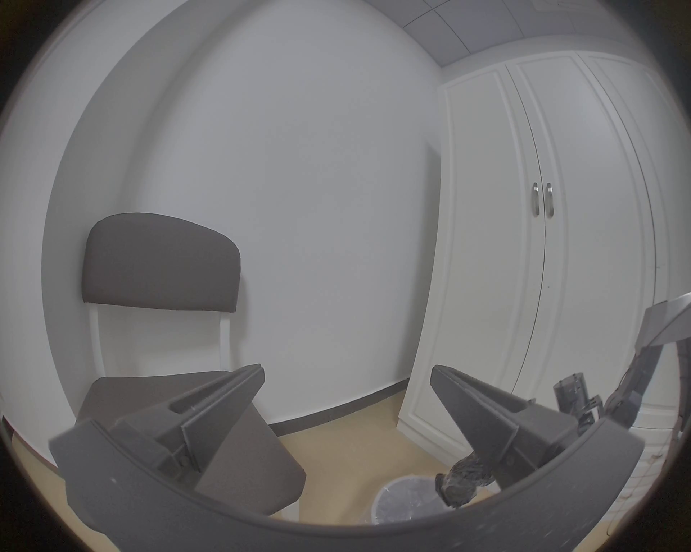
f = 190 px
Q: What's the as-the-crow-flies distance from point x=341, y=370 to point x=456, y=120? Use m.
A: 1.25 metres
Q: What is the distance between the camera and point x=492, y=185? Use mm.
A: 516 millimetres
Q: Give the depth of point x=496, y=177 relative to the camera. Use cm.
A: 50 centimetres
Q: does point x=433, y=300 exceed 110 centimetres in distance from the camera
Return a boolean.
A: false
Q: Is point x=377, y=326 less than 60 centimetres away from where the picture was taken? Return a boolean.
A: false
